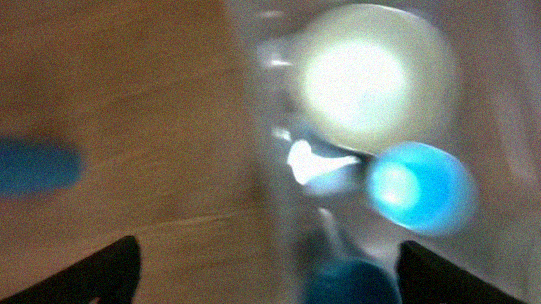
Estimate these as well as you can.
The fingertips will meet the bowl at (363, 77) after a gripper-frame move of 12.3 centimeters right, 0.2 centimeters up and 30.5 centimeters forward.
